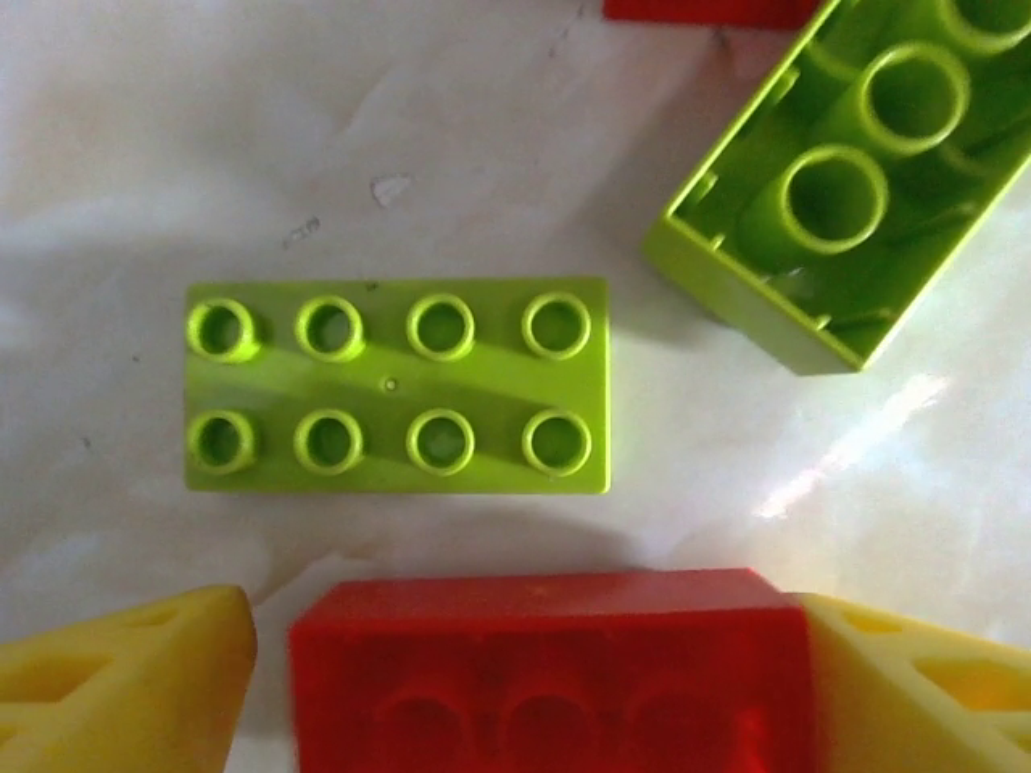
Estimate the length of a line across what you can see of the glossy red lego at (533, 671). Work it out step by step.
Actual span ≈ 6.7 cm
Opposite edges: (293, 671), (809, 671)
Span in pixels = 809 - 293 = 516 px
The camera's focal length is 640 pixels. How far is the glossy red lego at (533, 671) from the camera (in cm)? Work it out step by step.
Distance from the camera = focal length · actual span / span in pixels = 640 · 6.7 / 516 = 8.3 cm
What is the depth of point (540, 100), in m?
0.102
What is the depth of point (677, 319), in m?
0.100
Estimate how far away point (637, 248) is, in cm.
10.1
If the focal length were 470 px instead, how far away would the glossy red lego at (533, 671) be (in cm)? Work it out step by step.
Distance from the camera = focal length · actual span / span in pixels = 470 · 6.7 / 516 = 6.1 cm
